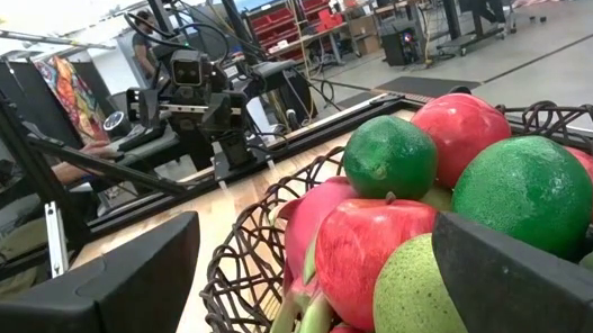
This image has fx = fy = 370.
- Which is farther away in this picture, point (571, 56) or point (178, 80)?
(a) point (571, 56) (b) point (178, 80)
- a
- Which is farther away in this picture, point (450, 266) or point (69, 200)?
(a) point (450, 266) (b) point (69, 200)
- b
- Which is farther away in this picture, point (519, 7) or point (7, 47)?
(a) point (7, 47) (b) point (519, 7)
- b
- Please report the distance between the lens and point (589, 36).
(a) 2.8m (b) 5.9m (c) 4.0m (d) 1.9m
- c
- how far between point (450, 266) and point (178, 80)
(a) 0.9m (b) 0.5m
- b
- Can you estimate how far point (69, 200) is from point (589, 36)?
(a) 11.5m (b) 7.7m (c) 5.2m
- c
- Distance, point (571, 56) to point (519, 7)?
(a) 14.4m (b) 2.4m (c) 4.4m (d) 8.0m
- b
